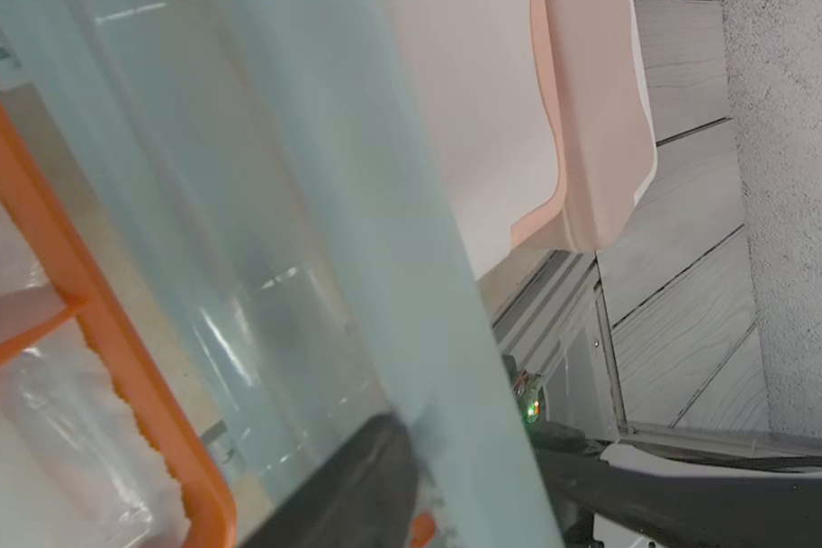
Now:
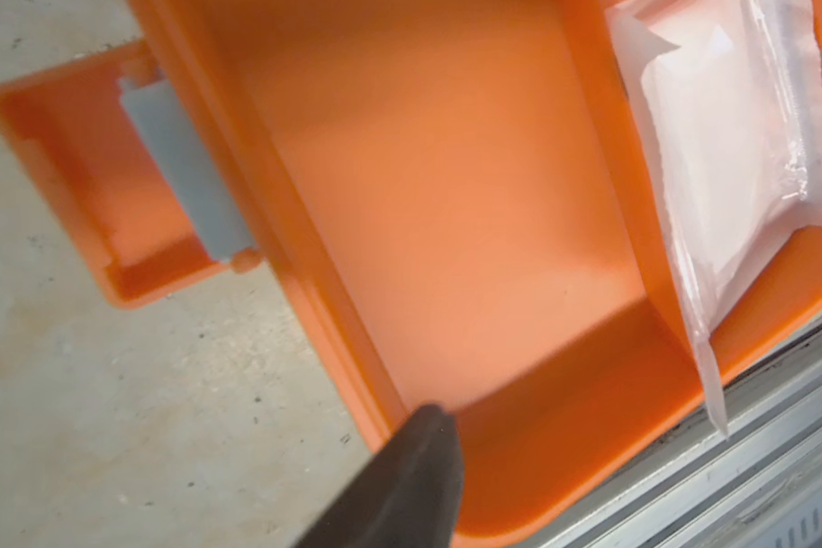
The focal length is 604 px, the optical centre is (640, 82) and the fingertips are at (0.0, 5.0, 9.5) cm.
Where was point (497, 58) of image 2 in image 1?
out of view
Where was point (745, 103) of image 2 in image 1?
[32, 499]
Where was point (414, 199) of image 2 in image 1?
out of view
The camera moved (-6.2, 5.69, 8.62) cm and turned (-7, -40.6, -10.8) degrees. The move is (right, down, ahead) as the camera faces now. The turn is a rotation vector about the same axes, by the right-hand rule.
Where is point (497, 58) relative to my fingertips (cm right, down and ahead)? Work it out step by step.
In image 1: out of view, so can't triangulate
Estimated depth ≈ 15.3 cm
Right of the camera = (x - centre x) × depth / focal length = (497 - 640) × 15.3 / 604 = -3.6 cm
Down from the camera = (y - centre y) × depth / focal length = (58 - 82) × 15.3 / 604 = -0.6 cm
From the fingertips = (right, down, depth) - fingertips = (-3.6, -0.6, 15.3) - (0.0, 5.0, 9.5) = (-3.6, -5.6, 5.8) cm
Would the fingertips close on that exact spot? no
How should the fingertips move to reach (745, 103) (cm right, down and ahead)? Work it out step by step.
In image 1: (32, 499)
Lens distortion: small
With the camera's turn undone = (32, 499) rotated by (7, 40.6, 10.8) degrees = (567, 247)
Disparity in x = 567 - 745 = -178 px
Pixels from centre = 567 - 640 = -73 px
Depth = (focal length × move right - pixels from centre × move ahead) / disparity = (604 × (-6.2) - (-73) × 8.62) / (-178) = (-3744.8 - (-629.26)) / (-178) = -3115.54 / (-178) = 17.5 cm
Right of the camera = (x - centre x) × depth / focal length = (745 - 640) × 17.5 / 604 = 3.0 cm
Down from the camera = (y - centre y) × depth / focal length = (103 - 82) × 17.5 / 604 = 0.6 cm
From the fingertips = (right, down, depth) - fingertips = (3.0, 0.6, 17.5) - (0.0, 5.0, 9.5) = (3.0, -4.4, 8.0) cm
Would the fingertips close on that exact spot? no
